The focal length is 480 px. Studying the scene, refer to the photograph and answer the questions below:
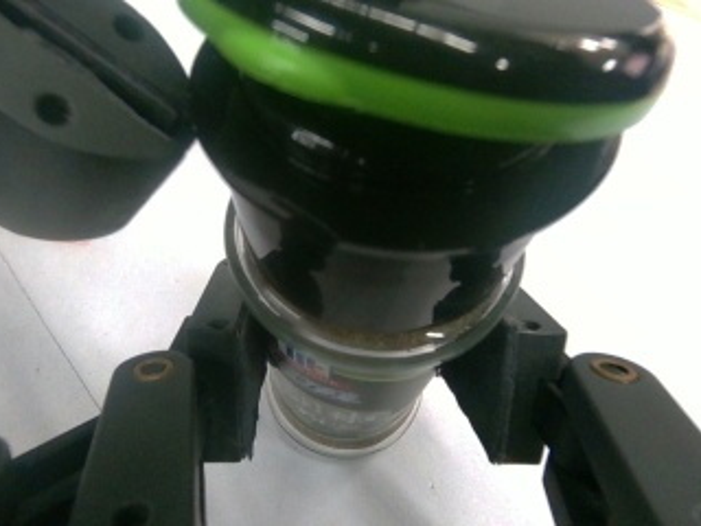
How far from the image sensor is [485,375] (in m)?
0.079

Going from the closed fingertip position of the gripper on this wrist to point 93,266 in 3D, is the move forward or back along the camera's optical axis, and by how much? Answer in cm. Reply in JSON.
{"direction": "forward", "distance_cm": 3.4}

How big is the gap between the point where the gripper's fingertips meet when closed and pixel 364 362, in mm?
61

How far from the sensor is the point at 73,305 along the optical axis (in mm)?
139

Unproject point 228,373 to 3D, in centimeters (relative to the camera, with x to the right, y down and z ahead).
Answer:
(-1.8, 1.6, 6.9)

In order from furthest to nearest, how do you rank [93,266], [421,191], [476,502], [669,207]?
[669,207] → [93,266] → [476,502] → [421,191]

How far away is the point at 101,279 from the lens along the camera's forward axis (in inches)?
5.68

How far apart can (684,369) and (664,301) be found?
0.022 m

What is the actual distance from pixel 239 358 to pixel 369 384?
20 mm

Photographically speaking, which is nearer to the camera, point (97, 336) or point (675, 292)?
point (97, 336)

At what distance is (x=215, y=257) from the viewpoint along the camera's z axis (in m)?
0.152

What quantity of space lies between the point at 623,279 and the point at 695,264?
0.026 m

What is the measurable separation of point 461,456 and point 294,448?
0.043m

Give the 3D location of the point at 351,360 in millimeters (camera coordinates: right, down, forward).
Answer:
(0, 10, 51)

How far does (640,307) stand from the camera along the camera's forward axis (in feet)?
0.505

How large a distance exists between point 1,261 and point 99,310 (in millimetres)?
40

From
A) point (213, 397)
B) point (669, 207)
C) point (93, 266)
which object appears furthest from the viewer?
point (669, 207)

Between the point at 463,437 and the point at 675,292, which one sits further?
the point at 675,292

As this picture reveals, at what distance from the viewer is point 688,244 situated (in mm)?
168

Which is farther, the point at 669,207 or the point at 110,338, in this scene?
the point at 669,207

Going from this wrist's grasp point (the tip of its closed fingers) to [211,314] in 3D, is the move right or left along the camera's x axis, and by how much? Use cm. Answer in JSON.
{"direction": "left", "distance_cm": 2.1}

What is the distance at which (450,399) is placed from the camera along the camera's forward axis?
5.28 inches

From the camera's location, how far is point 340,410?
75 mm

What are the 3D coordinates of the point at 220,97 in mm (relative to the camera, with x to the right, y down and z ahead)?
(-10, -13, 37)

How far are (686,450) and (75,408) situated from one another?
133 mm

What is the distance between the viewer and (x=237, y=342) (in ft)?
0.223

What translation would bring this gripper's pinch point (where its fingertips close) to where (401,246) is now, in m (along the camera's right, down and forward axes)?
(0.005, -0.008, -0.077)
